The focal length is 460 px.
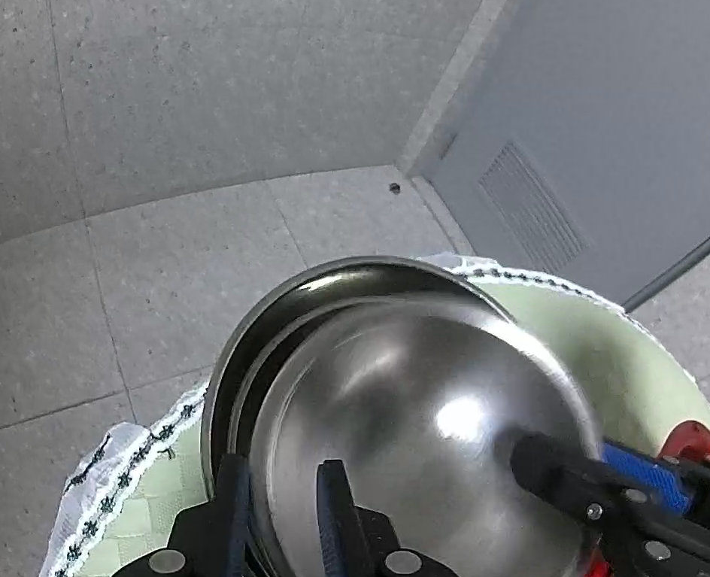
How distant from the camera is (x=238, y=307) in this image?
1.19m

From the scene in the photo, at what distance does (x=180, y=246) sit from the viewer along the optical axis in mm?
1221

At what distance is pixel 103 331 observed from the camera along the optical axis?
40.40 inches

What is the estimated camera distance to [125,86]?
2.877 feet

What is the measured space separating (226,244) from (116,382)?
493mm

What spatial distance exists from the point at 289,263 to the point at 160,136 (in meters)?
0.49

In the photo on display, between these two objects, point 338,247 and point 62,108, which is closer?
point 62,108

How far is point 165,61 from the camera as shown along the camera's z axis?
0.88 m

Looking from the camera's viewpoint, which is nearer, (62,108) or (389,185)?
(62,108)

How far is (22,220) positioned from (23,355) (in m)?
0.38

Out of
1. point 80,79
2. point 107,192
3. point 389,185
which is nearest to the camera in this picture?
point 80,79

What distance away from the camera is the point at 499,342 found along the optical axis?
177 mm

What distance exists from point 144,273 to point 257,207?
0.40 metres

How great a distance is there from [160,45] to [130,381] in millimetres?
772

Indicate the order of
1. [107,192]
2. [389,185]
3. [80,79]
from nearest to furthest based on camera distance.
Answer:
[80,79] → [107,192] → [389,185]

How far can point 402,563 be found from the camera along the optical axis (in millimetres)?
70

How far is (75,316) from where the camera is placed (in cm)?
101.9

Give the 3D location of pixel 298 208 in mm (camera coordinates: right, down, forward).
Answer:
(-166, -242, 1398)

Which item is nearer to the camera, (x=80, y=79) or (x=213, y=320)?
(x=80, y=79)

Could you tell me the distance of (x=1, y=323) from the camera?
3.077ft

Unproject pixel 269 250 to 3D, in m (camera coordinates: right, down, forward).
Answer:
(-0.239, -0.108, 1.309)

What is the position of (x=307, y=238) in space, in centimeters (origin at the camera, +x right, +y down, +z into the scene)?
(-13.3, -14.6, 134.7)

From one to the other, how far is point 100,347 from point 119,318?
0.09 m
